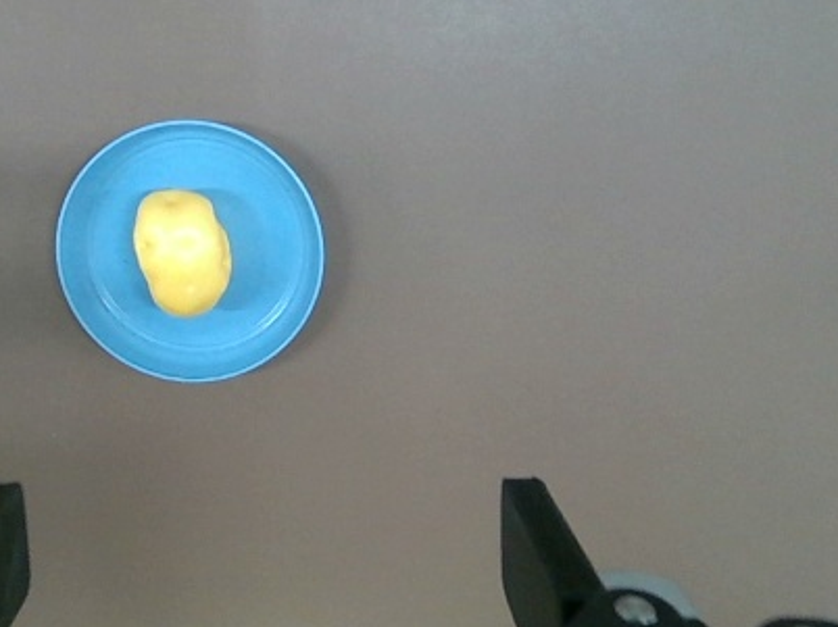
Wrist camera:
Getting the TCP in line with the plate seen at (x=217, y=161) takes 59 mm left and 38 mm up.
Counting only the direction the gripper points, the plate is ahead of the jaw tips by 443 mm.
